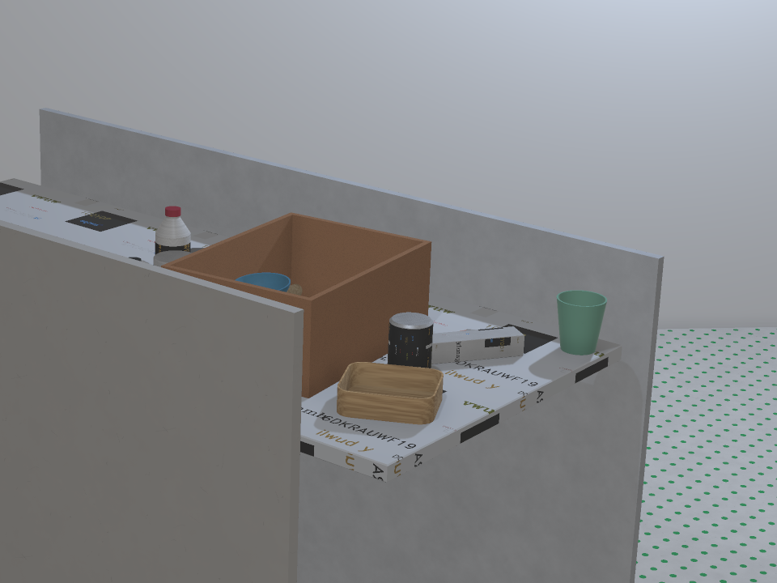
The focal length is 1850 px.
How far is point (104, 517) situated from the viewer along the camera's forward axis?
2843mm

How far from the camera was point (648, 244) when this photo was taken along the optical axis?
228.75 inches

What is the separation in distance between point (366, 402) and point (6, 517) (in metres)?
0.61

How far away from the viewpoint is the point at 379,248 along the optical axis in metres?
3.36

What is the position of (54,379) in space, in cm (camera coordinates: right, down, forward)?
(-51.2, 13.5, 283.7)

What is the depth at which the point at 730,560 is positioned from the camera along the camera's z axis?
4.38 metres

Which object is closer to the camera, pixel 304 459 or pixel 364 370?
pixel 364 370

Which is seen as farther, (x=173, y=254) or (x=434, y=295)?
(x=434, y=295)

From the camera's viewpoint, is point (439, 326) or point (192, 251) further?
point (192, 251)

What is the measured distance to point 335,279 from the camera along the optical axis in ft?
11.24

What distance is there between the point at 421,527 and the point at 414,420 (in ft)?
3.12

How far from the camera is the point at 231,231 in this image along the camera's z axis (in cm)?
398.0

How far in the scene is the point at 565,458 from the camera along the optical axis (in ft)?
11.76

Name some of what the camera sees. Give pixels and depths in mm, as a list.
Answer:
- can [410,340]: 3067 mm
- box [477,345]: 3222 mm

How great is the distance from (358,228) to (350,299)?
1.008 feet

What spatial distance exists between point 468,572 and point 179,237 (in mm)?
939

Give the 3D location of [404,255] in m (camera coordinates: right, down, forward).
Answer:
(0.028, -0.063, 3.228)

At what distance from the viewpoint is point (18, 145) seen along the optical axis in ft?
17.71
